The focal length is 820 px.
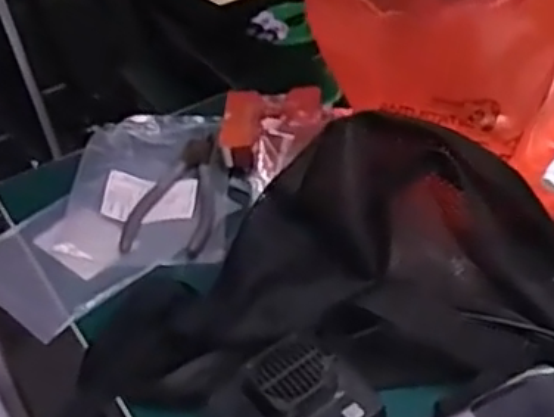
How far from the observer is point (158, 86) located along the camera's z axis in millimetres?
1457

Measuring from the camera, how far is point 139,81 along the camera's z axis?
144.5 cm

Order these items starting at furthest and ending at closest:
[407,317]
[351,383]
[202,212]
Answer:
[202,212]
[407,317]
[351,383]

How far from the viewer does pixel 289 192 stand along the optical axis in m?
0.528

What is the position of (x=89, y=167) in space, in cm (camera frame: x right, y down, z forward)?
(-14.5, -3.1, 65.5)

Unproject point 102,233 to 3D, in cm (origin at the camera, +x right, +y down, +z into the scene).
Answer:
(-13.0, 1.9, 62.6)

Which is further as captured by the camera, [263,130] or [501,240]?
[263,130]

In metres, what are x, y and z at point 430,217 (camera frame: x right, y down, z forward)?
(0.096, 0.005, 0.507)

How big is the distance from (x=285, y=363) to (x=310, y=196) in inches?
4.42

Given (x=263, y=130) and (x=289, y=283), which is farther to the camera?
(x=263, y=130)

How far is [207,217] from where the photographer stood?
2.034ft

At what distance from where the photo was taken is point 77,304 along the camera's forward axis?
23.05 inches

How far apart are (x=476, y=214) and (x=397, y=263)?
58 millimetres

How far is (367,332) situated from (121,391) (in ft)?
0.515

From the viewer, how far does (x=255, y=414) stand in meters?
0.448

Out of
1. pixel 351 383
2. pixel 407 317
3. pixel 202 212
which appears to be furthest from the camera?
pixel 202 212

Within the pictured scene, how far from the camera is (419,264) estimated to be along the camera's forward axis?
0.507 m

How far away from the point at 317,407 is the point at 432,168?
0.165m

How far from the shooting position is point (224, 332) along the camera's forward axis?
50.1 cm

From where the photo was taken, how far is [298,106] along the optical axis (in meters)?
0.683

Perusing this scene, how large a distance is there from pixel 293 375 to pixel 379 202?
0.122 metres

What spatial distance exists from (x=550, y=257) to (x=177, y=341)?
236mm

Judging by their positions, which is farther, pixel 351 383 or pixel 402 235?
pixel 402 235
